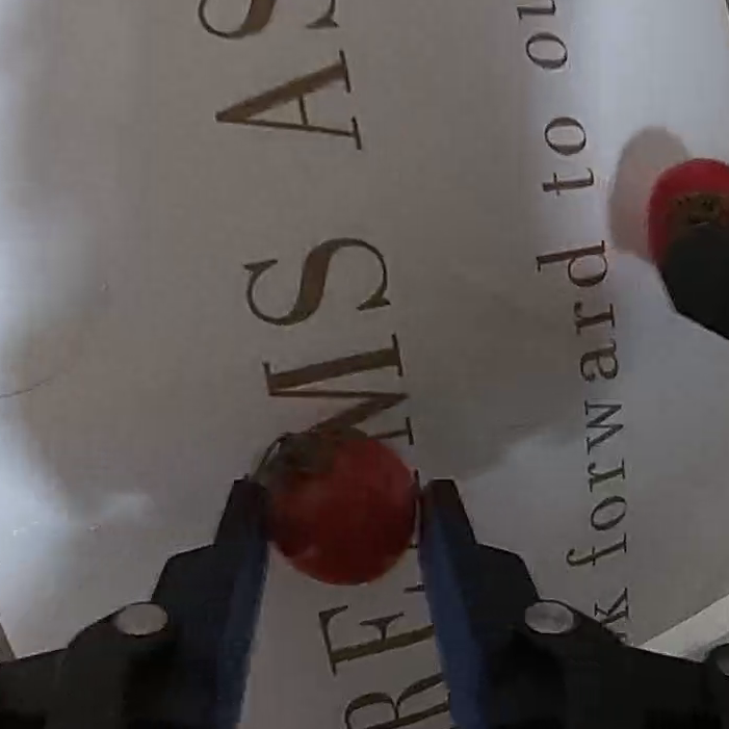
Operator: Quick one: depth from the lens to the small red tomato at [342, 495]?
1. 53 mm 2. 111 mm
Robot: 2. 111 mm
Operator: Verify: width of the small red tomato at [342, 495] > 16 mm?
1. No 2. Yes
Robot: 2. Yes
